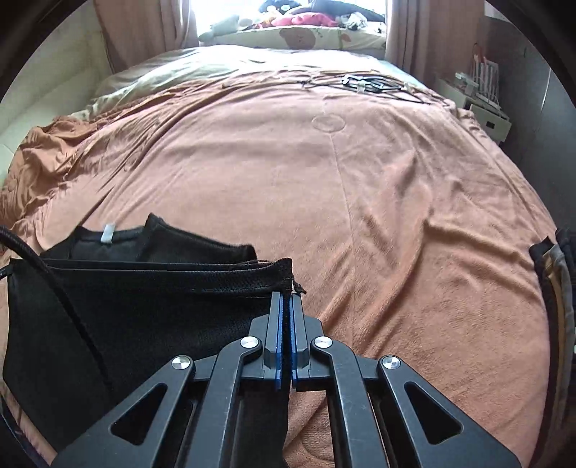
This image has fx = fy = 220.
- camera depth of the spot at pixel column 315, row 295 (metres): 0.194
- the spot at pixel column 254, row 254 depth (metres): 0.209
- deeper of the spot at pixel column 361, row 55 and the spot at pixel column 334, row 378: spot at pixel column 361, row 55
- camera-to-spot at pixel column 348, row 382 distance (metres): 0.061
